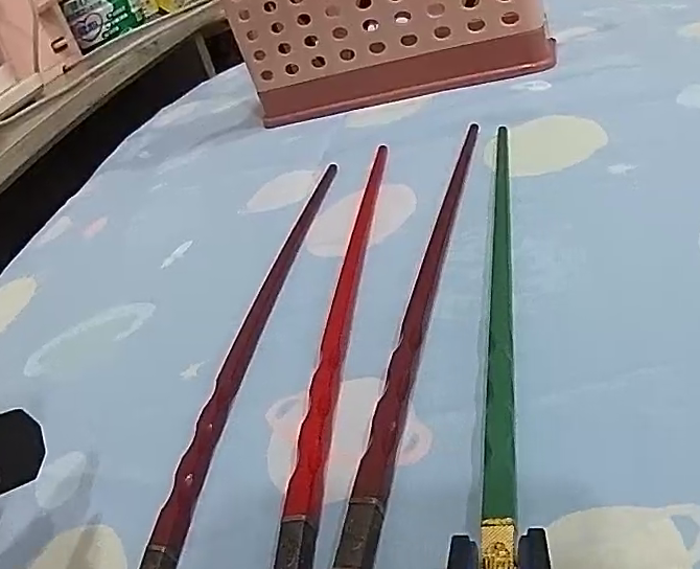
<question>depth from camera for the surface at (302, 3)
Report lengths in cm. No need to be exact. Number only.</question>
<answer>35</answer>
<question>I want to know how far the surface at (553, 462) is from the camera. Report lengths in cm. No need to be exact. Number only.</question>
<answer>13</answer>
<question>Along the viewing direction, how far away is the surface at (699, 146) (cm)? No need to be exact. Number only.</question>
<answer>22</answer>
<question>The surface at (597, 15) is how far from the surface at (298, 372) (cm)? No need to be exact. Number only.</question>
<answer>36</answer>
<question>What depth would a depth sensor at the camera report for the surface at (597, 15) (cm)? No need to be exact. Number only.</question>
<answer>41</answer>
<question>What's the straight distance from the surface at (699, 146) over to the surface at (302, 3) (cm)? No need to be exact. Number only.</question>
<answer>24</answer>
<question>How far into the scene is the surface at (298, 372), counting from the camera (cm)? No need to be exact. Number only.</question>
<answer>19</answer>
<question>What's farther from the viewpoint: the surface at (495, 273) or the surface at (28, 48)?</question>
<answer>surface at (28, 48)</answer>
